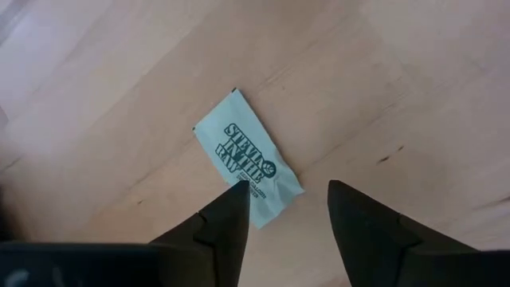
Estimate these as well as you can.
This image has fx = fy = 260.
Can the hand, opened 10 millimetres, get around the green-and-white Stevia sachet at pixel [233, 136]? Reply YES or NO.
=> NO.
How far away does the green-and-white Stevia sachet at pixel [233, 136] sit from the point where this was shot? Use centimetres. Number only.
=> 13
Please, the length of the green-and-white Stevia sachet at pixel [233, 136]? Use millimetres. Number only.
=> 62
